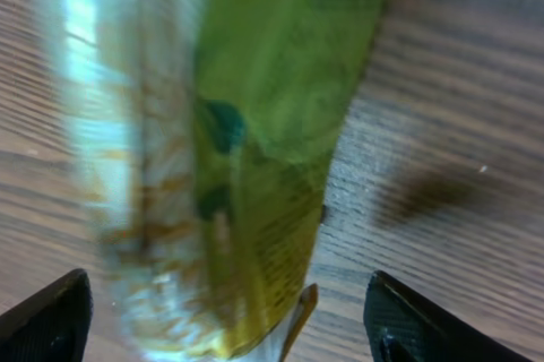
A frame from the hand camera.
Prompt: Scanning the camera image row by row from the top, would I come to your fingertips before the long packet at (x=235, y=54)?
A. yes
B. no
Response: B.

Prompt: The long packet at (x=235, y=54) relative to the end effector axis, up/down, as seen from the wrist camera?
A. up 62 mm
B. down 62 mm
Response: A.

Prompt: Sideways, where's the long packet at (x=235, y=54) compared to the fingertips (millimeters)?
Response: right 2 mm

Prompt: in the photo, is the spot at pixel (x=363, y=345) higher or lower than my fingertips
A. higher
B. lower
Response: B.

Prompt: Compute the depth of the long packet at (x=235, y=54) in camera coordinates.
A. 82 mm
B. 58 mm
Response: B.

